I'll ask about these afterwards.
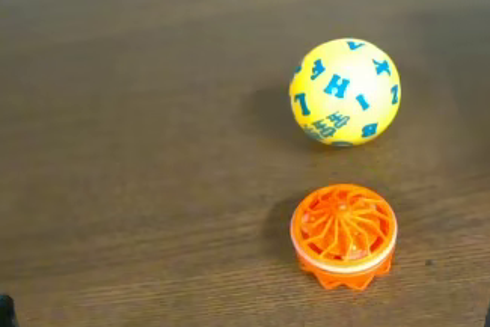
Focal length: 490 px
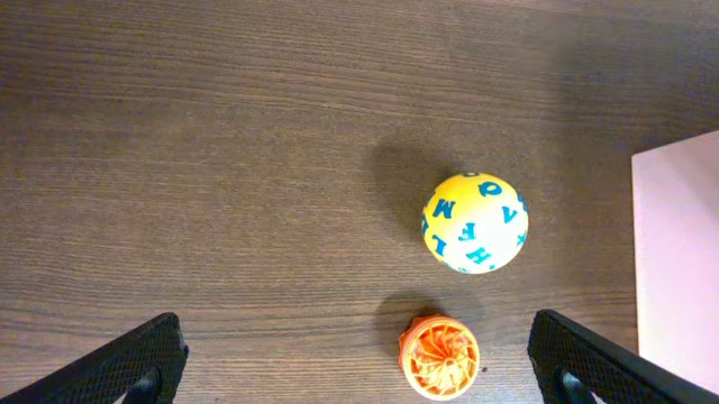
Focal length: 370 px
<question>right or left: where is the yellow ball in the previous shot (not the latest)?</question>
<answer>Right</answer>
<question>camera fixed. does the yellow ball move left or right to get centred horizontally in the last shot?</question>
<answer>Left</answer>
